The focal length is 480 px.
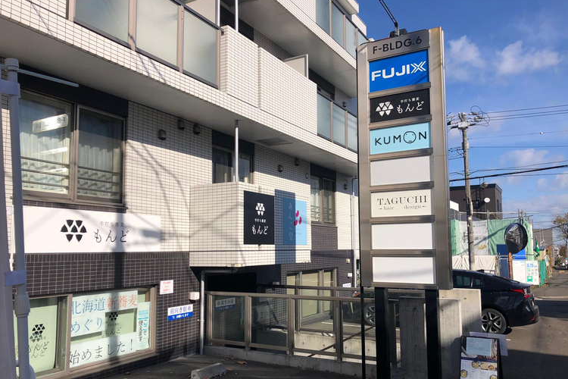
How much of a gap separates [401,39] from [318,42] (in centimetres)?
629

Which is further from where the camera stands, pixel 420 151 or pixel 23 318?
pixel 420 151

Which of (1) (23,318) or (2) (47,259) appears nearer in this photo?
(1) (23,318)

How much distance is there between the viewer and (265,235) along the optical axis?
32.2 feet

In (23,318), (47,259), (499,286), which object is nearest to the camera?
(23,318)

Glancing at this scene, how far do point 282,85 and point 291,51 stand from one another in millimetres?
3023

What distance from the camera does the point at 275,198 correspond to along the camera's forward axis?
10898mm

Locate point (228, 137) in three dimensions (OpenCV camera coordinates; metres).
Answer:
(-1.30, -1.21, 11.15)

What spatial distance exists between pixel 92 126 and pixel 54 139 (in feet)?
2.60

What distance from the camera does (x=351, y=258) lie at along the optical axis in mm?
16645

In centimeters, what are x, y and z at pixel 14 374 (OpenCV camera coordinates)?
(-146, 100, 257)

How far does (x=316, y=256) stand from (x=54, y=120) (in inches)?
348

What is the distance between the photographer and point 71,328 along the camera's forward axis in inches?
289

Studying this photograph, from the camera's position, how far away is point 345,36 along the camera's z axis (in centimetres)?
1528

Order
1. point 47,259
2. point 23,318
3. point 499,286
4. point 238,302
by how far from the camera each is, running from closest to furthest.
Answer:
point 23,318
point 47,259
point 238,302
point 499,286

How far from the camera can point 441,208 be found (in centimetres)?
692

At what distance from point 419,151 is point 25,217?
5.78m

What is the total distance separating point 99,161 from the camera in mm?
8140

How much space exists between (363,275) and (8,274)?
568 centimetres

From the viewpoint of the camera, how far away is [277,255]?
10339 millimetres

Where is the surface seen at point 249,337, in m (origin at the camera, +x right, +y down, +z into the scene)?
(-0.67, 2.87, 9.22)

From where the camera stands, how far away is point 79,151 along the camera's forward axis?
306 inches

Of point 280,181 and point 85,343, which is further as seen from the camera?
point 280,181
